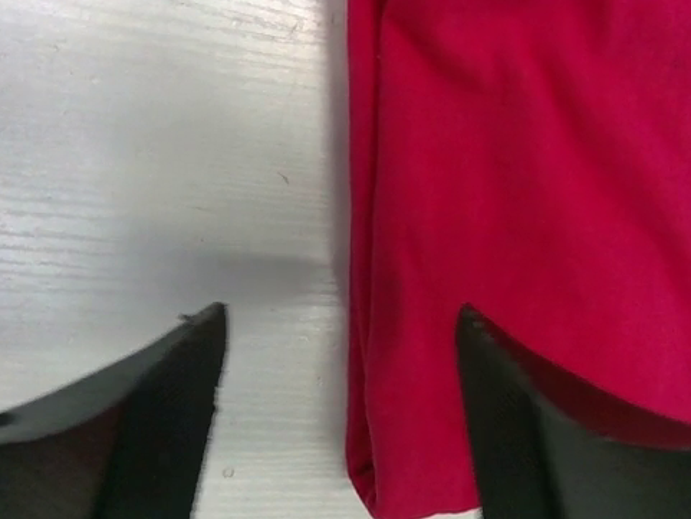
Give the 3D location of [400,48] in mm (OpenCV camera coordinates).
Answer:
(15, -57, 149)

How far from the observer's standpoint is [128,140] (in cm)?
15.9

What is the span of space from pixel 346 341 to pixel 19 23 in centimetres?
13.3

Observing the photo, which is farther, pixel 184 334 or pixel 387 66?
pixel 387 66

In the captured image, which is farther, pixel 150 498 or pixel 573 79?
pixel 573 79

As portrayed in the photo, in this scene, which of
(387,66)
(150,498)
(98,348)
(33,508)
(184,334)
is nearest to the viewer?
(33,508)

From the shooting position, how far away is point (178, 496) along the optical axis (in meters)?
0.112

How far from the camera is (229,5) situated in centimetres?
15.4

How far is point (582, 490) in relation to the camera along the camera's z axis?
0.212ft

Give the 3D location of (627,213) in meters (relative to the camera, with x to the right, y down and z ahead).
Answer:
(0.092, -0.015, 0.180)

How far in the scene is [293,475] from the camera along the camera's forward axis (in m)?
0.207

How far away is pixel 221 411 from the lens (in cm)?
19.1

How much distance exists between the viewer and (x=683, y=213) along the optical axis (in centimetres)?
18.4

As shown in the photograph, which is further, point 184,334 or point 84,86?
point 84,86

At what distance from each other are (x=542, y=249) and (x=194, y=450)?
0.119 metres

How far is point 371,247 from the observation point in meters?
0.174

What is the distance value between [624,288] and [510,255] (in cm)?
4.7

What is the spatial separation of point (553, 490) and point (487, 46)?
0.392 ft

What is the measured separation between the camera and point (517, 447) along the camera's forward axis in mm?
91

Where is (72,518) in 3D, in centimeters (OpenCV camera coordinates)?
(-3.4, 3.3, 7.2)

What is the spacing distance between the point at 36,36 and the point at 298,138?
7.3 centimetres

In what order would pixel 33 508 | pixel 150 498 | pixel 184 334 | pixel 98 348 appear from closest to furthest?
1. pixel 33 508
2. pixel 150 498
3. pixel 184 334
4. pixel 98 348

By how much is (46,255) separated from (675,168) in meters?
0.197
